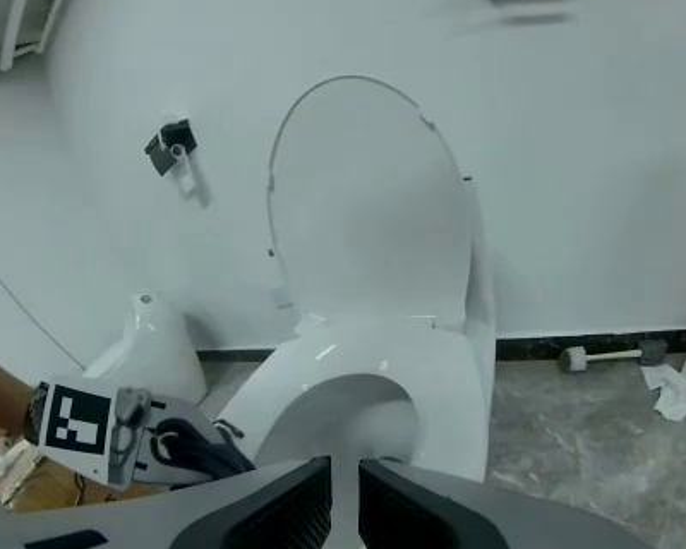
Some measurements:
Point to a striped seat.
This photo doesn't show any striped seat.
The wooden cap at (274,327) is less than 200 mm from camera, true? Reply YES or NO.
I don't see a wooden cap.
